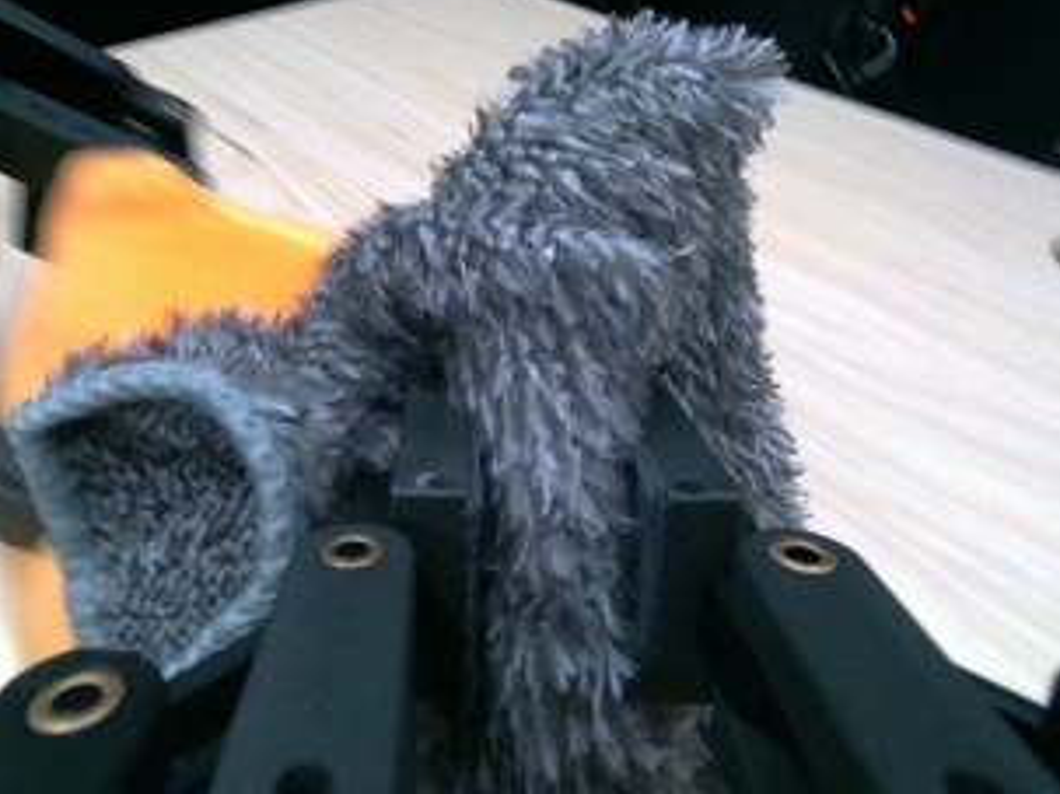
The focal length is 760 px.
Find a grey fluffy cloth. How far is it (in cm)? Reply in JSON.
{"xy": [554, 285], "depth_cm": 8.1}
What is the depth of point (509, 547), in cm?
7.9
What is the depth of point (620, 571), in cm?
8.0
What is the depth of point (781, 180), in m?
0.413
